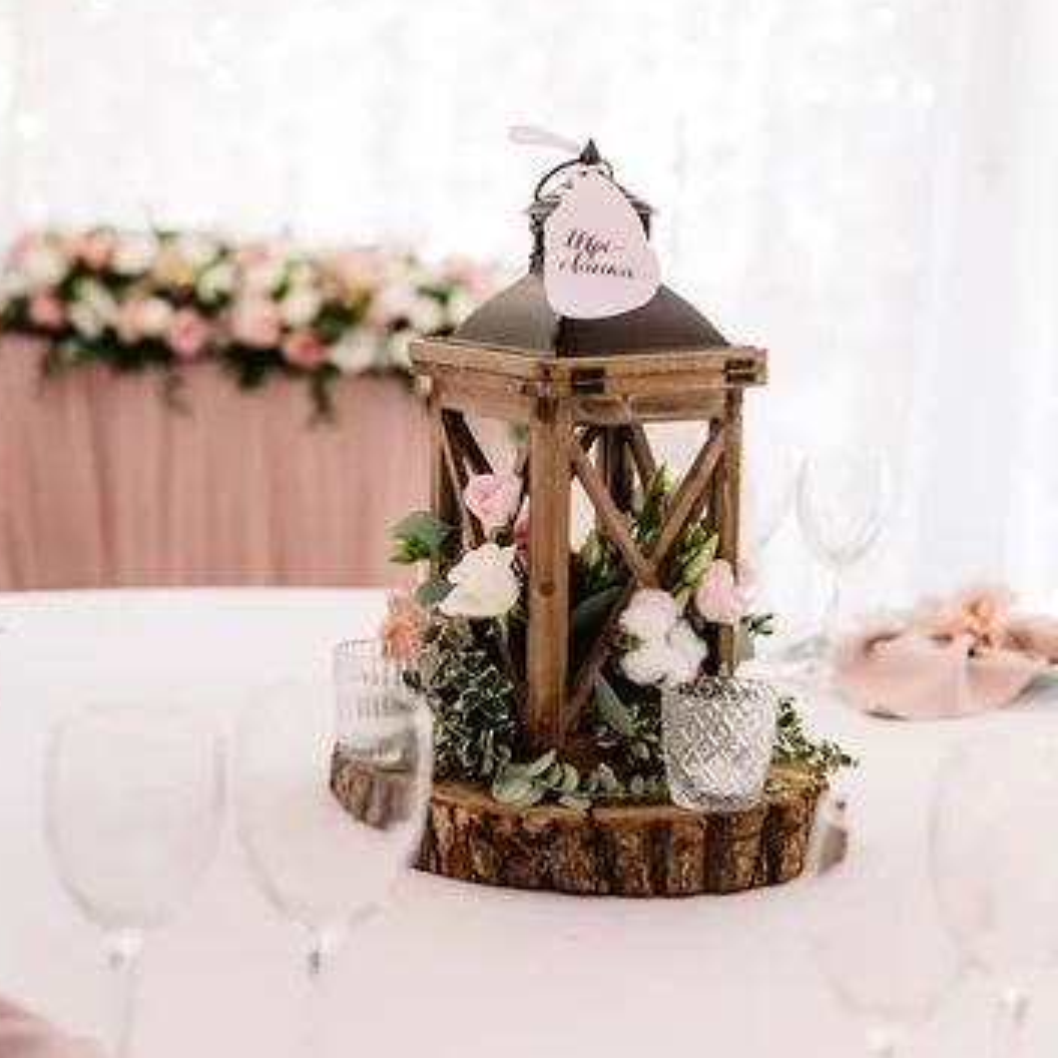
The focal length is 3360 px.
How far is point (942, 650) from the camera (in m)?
2.34
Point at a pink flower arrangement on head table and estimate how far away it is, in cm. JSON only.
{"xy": [205, 302], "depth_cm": 461.3}
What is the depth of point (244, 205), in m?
5.47
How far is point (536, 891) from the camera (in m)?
1.86
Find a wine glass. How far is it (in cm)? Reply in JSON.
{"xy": [326, 876], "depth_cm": 146.0}
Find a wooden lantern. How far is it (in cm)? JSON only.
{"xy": [548, 674], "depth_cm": 189.9}
